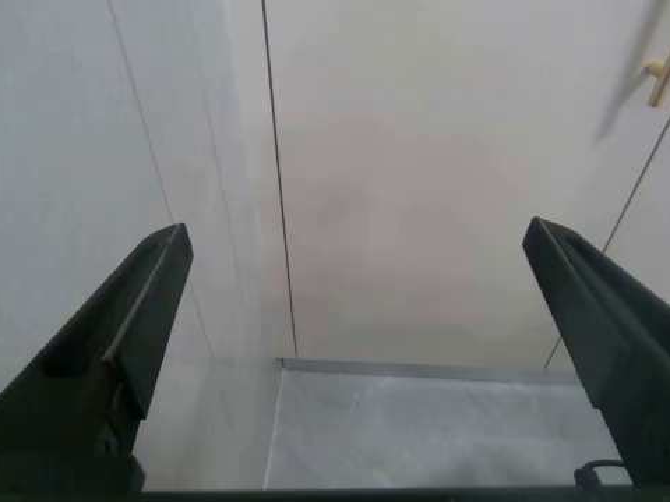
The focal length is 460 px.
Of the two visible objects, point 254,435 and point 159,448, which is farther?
point 254,435

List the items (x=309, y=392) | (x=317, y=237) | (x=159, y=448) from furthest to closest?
(x=309, y=392), (x=317, y=237), (x=159, y=448)

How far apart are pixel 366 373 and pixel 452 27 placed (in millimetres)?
629

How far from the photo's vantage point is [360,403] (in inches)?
33.04

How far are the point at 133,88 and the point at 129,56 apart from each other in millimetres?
19

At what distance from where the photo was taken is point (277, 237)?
23.99 inches

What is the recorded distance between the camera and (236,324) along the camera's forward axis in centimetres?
53.5

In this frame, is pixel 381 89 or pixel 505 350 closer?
pixel 381 89

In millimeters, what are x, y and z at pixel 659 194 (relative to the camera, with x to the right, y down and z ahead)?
(388, -67, 545)

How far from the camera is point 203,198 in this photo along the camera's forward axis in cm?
41.4

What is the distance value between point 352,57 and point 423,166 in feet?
0.49

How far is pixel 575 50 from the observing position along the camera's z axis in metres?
0.44

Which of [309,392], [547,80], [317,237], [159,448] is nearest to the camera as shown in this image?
[159,448]

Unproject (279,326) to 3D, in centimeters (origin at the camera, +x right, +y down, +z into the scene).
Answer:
(-8.8, 12.3, 73.0)

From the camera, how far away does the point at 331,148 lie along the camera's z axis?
522 mm

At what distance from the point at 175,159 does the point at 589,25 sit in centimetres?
39.4

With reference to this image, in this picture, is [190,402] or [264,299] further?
[264,299]

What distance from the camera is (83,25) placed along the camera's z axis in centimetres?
23.5

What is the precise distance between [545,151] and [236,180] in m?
0.35

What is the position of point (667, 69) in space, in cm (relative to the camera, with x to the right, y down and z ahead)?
(30.6, -16.7, 41.9)

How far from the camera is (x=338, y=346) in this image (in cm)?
76.6

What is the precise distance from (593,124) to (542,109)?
0.06 metres

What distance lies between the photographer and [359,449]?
2.546ft
